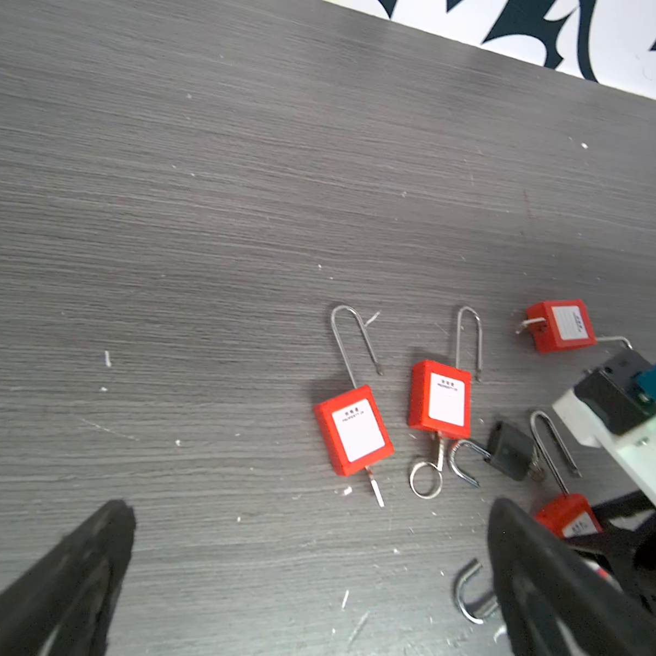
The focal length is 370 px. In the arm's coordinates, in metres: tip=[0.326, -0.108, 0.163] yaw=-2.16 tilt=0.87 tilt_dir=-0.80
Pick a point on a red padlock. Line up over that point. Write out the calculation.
Red padlock: pixel (358, 443)
Spot straight below the gripper: (243, 491)
Offset right in the image ≈ 0.072 m
Offset up in the image ≈ 0.028 m
Image right, in the arm's axes = (cos(yaw), sin(yaw)) = (cos(-2.16), sin(-2.16)) = (-0.556, -0.831)
Image up, in the arm's axes = (-sin(yaw), cos(yaw)) = (0.831, -0.556)
Move = offset right × image right + offset up × image up = 0.072 × (-0.556, -0.831) + 0.028 × (0.831, -0.556) = (-0.017, -0.075) m
Target = tip + move = (0.326, -0.108) + (-0.017, -0.075) = (0.309, -0.183) m
Distance to move = √((-0.017)² + (-0.075)²) = 0.077 m
Lined up already (within 0.02 m)? 0.077 ≥ 0.02, so no
